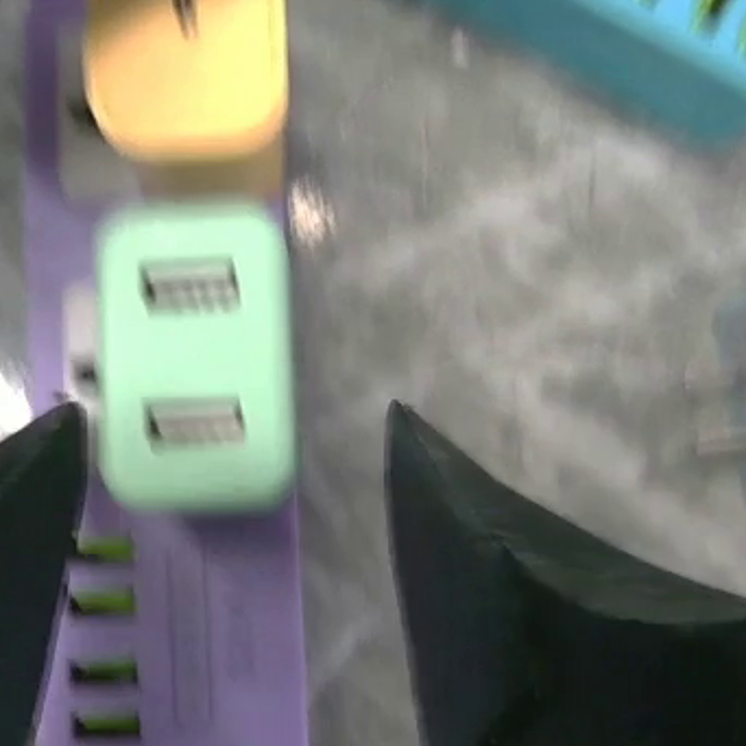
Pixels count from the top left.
**checking depth order, the green charger @ <197, 408> or the purple power strip @ <212, 638> nearer the camera? Answer in a sentence.**
When the green charger @ <197, 408> and the purple power strip @ <212, 638> are compared by distance to the camera, the closer is the green charger.

**Before I do anything, I need to know how wide the green charger @ <197, 408> is. Answer in a sentence.**
The true width of the green charger @ <197, 408> is 2.5 centimetres.

**I'd like the real length of the green charger @ <197, 408>, please. Answer in a sentence.**
Physically, the green charger @ <197, 408> is about 4.1 centimetres in length.

